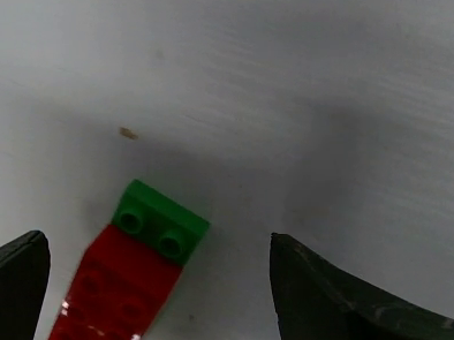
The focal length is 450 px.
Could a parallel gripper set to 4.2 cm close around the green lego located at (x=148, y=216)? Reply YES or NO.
YES.

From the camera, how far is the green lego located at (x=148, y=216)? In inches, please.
Around 6.1 in.

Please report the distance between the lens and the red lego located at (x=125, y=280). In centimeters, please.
Around 14.9 cm.

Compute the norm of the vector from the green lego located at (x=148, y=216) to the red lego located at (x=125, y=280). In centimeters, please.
Around 2.3 cm.

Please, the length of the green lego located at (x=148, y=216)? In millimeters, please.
Around 30 mm.

